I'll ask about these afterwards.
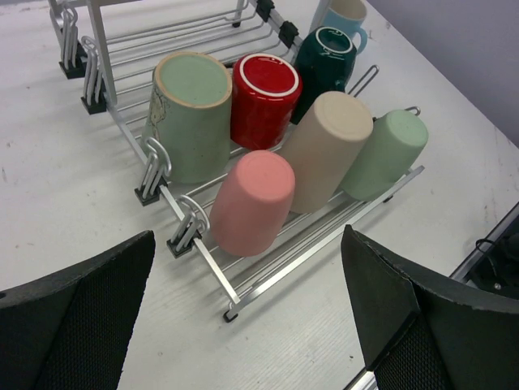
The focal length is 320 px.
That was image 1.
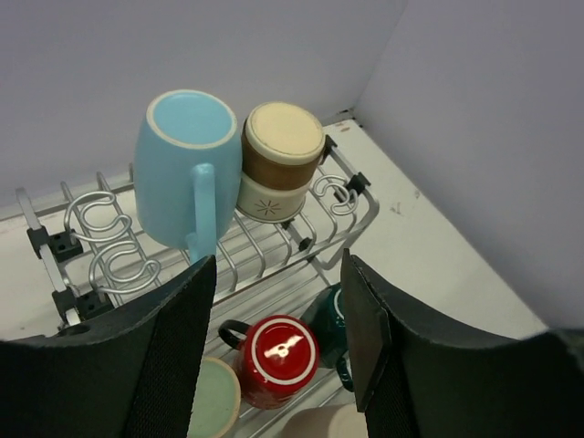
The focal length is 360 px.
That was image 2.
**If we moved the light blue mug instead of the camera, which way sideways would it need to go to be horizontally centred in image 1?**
left

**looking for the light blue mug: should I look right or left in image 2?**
left

